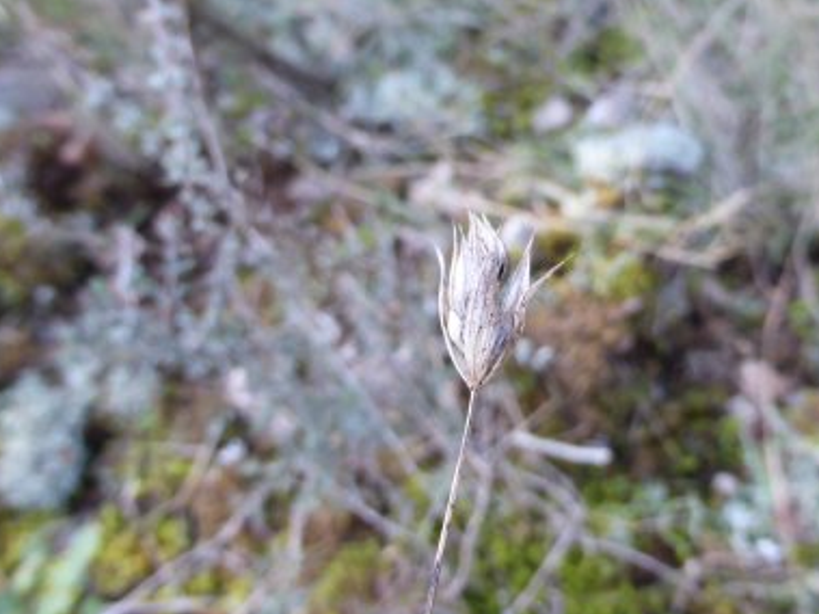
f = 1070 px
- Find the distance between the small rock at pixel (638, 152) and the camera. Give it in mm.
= 383
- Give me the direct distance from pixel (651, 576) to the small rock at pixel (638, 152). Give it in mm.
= 148
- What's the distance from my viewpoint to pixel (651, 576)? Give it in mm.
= 323
